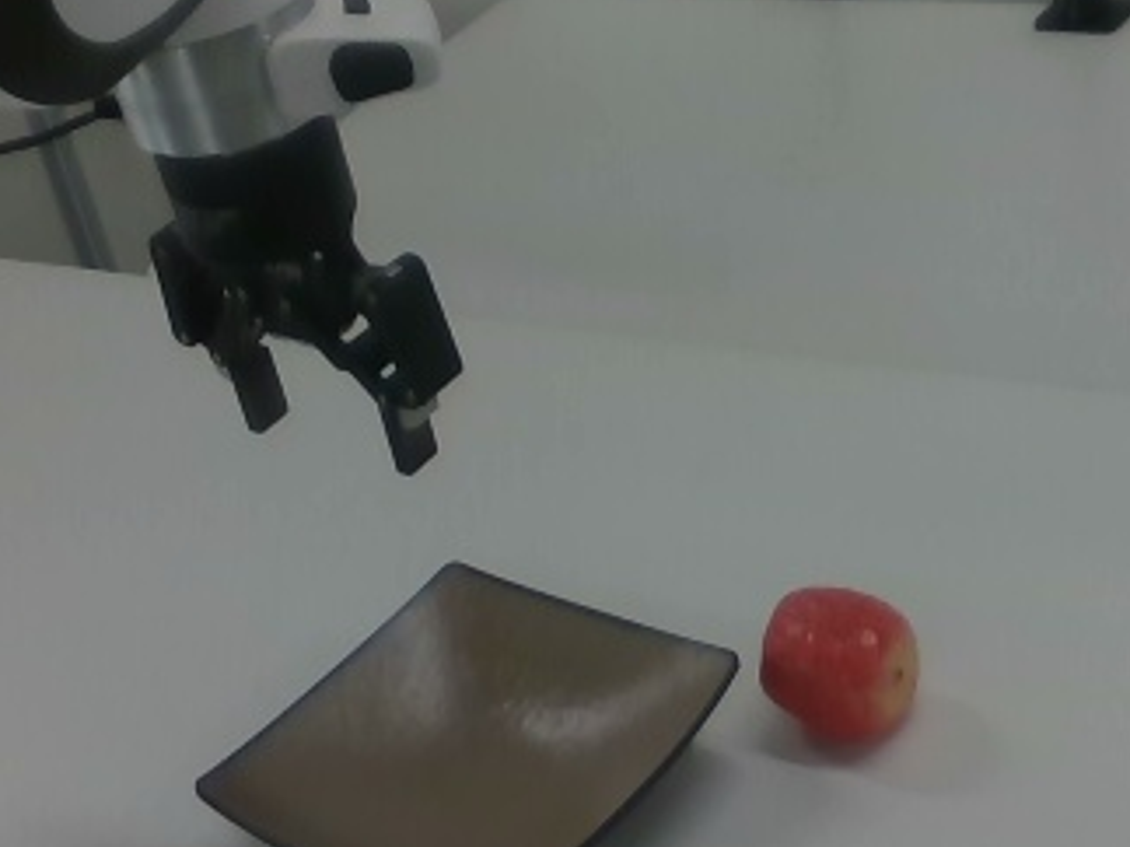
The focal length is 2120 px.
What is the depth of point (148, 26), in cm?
74.2
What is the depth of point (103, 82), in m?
0.75
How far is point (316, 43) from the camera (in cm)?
82.2
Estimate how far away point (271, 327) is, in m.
0.92
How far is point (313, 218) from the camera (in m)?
0.86
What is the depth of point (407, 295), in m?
0.87
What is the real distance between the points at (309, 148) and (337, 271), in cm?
5.4
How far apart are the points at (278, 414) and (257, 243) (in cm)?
14.5
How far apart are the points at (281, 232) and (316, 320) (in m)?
0.05
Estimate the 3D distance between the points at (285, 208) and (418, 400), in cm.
9.8
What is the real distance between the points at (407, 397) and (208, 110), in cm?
14.8
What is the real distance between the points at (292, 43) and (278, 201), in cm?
6.7
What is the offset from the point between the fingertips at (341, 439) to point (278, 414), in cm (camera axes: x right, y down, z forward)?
-3.3, -1.2, 2.5
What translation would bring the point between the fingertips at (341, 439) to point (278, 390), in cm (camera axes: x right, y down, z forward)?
-3.2, -2.3, 2.2
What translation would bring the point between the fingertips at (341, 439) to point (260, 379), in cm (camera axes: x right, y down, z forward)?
-3.8, -2.7, 1.1
